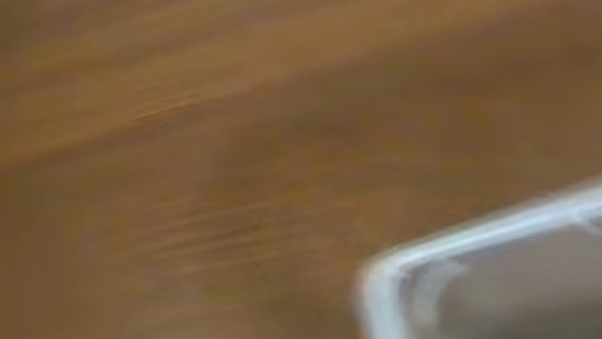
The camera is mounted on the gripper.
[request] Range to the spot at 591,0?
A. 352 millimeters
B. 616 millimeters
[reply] A.
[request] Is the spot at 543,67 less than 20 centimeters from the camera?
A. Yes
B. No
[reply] B.
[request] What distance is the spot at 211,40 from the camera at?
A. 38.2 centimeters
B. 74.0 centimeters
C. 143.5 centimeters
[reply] A.
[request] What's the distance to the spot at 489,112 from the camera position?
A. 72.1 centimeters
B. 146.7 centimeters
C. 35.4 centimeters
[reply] C.
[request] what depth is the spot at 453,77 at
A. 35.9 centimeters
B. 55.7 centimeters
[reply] A.
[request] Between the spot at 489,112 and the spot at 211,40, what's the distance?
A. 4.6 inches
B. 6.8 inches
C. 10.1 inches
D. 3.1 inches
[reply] B.
